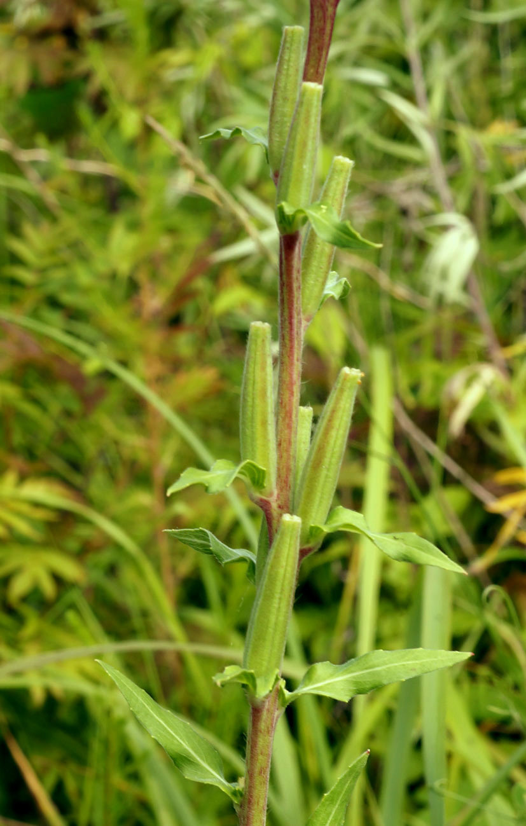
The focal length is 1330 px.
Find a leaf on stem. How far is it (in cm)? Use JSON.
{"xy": [373, 671], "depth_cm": 22.9}
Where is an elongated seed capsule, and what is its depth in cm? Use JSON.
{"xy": [326, 453], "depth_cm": 22.7}
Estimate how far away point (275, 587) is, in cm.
22.0
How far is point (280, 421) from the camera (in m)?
0.230
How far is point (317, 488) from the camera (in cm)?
22.6
